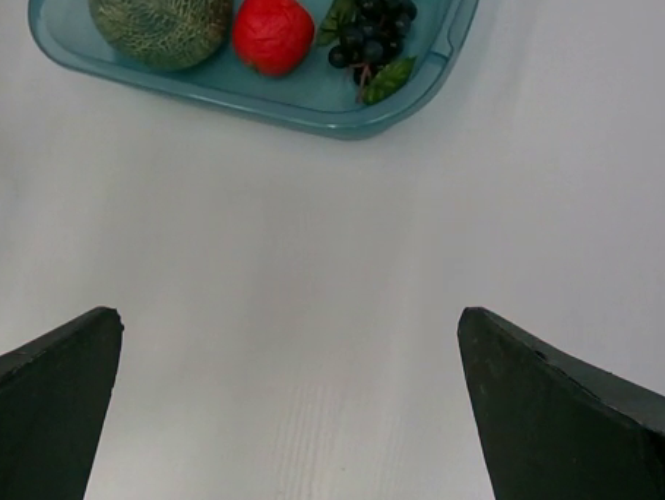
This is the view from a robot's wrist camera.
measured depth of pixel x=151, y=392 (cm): 46
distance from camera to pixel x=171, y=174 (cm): 50
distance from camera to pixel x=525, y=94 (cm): 47
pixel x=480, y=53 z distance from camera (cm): 49
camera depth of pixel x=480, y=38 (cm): 49
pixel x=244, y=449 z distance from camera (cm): 43
